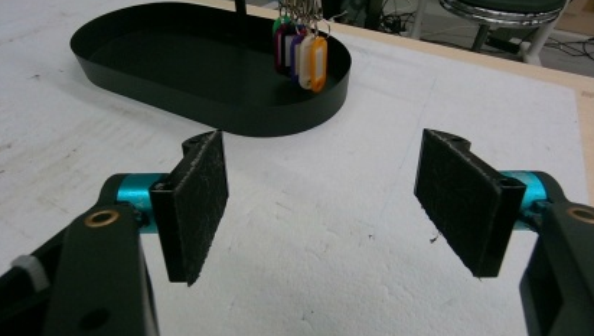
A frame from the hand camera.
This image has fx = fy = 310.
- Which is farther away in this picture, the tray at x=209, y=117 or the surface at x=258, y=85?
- The surface at x=258, y=85.
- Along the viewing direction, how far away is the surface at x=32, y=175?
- 23 centimeters.
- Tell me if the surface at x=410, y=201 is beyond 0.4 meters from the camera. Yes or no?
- No.
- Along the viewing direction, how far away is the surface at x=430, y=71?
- 33 centimeters.
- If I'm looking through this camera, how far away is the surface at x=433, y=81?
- 31 centimeters.
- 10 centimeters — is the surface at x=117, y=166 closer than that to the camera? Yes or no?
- No.
